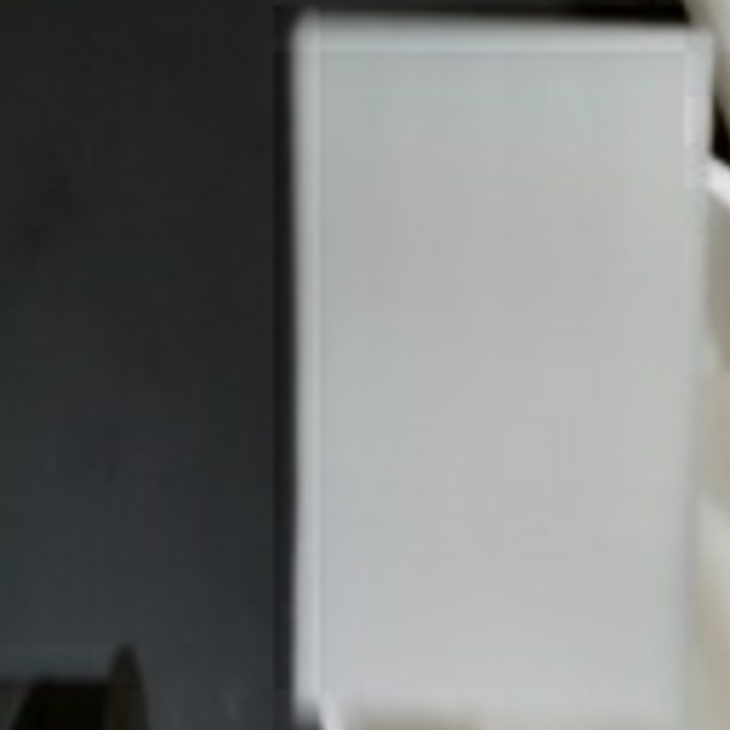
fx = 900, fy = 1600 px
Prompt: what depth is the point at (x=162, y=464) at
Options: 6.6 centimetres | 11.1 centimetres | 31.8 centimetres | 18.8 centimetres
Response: 18.8 centimetres

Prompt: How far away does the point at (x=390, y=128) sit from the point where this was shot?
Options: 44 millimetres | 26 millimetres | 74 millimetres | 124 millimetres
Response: 74 millimetres

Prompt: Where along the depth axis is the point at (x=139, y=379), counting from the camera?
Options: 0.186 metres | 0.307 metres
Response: 0.186 metres

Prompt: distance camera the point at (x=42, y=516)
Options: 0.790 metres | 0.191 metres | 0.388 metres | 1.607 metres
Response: 0.191 metres

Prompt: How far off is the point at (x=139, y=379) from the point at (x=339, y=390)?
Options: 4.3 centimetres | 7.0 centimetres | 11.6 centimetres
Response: 11.6 centimetres

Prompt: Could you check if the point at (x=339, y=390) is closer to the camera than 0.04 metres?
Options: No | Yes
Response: No

